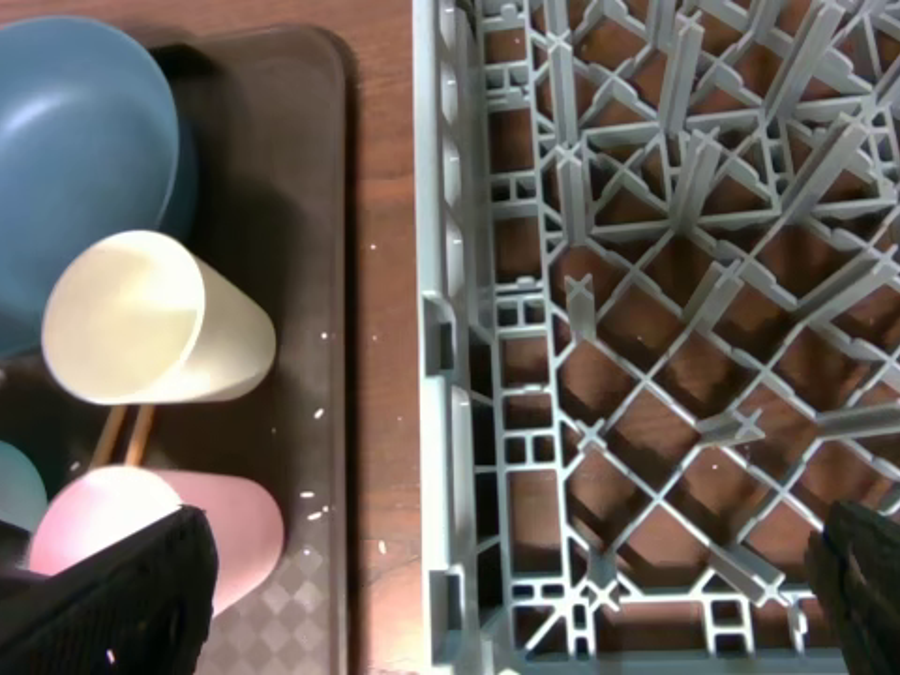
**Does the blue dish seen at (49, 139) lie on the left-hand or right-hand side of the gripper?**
Left, I think.

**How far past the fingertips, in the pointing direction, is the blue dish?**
Still 318 millimetres.

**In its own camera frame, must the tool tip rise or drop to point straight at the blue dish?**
Head up to aim at the blue dish.

